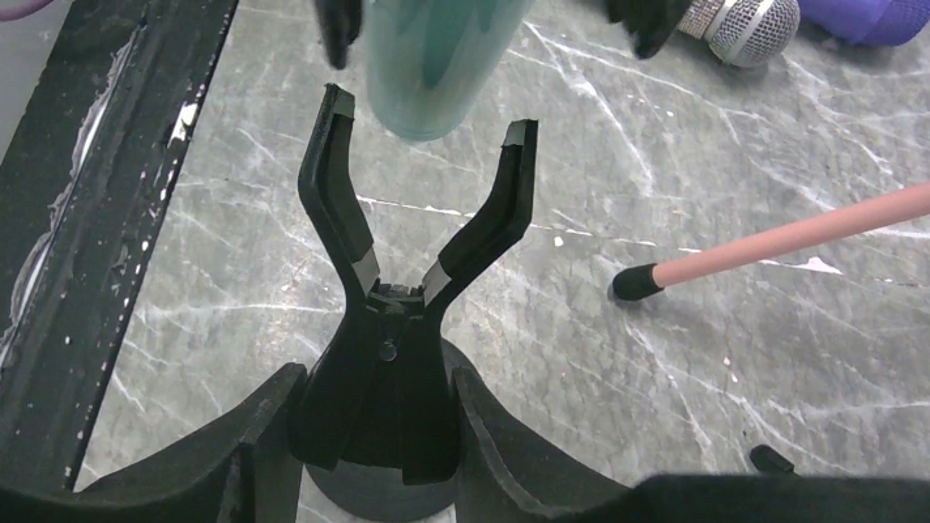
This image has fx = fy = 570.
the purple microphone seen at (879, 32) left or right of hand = right
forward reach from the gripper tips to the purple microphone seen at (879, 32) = 30.3 centimeters
